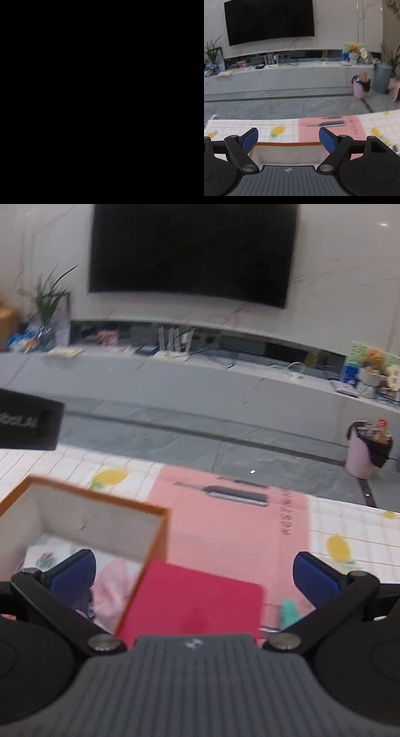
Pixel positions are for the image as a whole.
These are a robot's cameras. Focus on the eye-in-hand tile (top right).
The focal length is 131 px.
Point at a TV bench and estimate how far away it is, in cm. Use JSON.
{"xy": [279, 76], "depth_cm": 165.3}
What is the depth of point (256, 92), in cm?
174.0
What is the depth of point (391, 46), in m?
1.507
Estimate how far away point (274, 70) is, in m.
1.617
